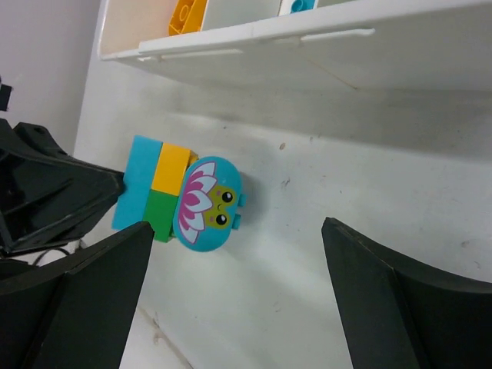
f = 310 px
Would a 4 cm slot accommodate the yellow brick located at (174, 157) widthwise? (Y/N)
Y
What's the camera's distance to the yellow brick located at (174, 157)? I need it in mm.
202 mm
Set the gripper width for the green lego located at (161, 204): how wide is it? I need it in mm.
18 mm
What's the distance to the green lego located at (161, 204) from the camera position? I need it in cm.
19.9 cm
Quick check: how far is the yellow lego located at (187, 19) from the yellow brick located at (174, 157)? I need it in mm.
125 mm
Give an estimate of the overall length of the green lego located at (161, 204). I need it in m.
0.031 m
